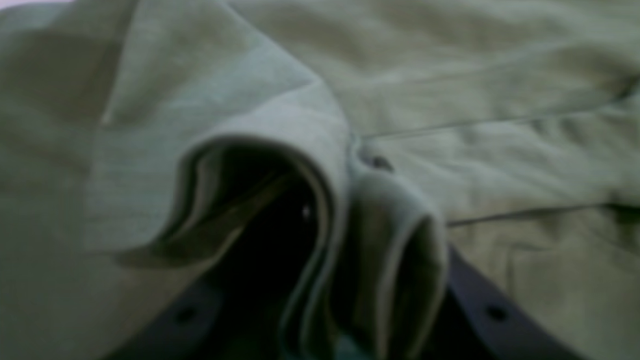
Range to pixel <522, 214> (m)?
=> 0.126 m
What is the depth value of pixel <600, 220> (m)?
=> 0.126 m
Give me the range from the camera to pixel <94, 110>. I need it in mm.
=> 138 mm
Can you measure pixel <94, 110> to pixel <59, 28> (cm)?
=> 3.2 cm
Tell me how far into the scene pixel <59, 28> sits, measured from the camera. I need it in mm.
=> 138 mm
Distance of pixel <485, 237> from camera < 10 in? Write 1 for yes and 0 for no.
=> 1
